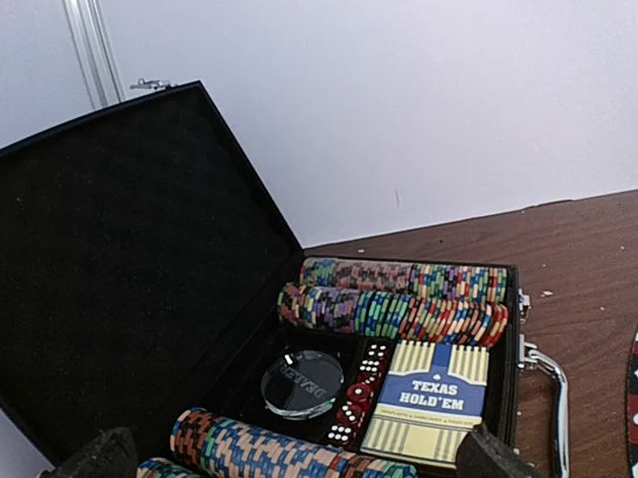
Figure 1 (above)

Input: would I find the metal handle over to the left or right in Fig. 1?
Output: right
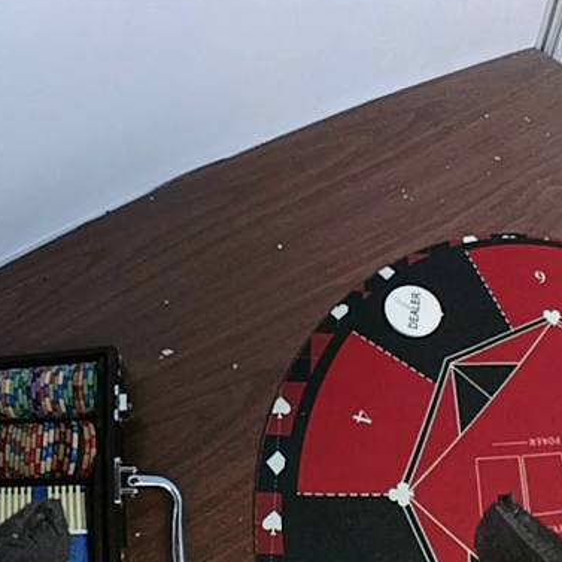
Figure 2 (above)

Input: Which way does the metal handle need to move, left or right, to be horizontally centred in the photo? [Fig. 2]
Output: right
